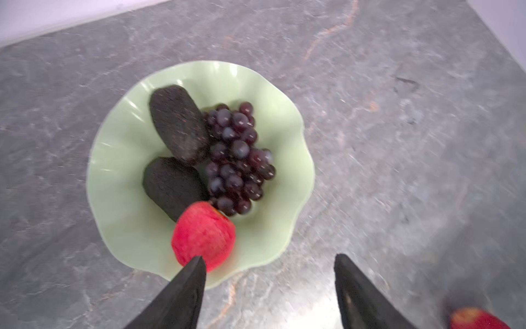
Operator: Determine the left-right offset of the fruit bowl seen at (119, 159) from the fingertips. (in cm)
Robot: left 15.6 centimetres
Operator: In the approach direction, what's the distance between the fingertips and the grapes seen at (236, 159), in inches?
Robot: 4.6 inches
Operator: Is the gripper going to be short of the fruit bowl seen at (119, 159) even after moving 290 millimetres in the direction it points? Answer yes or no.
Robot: no
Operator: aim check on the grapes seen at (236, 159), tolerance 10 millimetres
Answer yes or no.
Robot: no
